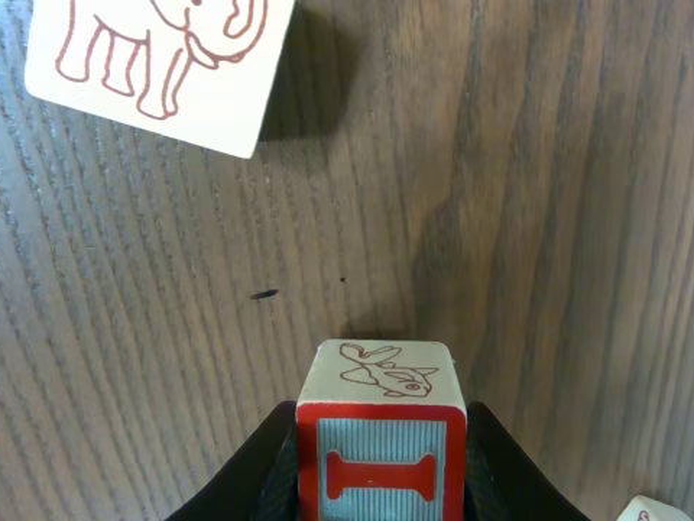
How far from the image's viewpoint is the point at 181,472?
0.123 m

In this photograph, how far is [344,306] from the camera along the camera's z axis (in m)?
0.117

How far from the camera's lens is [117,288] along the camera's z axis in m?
0.105

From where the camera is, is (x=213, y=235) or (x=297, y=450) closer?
(x=297, y=450)

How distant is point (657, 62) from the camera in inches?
4.42

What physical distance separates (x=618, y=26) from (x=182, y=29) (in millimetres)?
100

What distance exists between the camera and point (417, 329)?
0.404 feet

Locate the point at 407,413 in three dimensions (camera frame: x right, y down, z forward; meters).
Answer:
(0.010, 0.026, 0.079)

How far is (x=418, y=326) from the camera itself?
4.84 inches

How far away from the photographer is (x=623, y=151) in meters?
0.119

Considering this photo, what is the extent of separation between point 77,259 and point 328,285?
0.054m

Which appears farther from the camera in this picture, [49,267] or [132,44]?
[49,267]

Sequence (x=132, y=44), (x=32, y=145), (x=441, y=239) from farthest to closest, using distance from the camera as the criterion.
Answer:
1. (x=441, y=239)
2. (x=32, y=145)
3. (x=132, y=44)

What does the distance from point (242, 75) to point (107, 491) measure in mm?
109

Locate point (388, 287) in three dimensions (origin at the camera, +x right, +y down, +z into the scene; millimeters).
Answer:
(11, 7, 118)

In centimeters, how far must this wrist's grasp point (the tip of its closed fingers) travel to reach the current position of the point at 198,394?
4.6

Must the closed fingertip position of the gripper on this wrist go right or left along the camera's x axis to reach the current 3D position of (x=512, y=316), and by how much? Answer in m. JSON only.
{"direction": "right", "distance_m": 0.041}

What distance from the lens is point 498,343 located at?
130 millimetres

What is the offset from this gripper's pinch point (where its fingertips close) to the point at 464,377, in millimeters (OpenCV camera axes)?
(29, -1, 37)

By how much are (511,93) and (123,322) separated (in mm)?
103

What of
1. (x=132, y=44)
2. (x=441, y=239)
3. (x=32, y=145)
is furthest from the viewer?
(x=441, y=239)

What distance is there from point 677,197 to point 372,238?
0.295 ft

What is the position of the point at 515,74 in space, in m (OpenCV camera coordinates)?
(0.039, -0.043, 0.106)

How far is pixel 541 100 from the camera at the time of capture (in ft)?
0.359

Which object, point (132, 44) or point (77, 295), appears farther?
point (77, 295)

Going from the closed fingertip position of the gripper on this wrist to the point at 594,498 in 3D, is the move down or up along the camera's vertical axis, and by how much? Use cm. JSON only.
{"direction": "down", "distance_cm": 5.2}

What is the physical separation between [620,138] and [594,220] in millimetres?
22
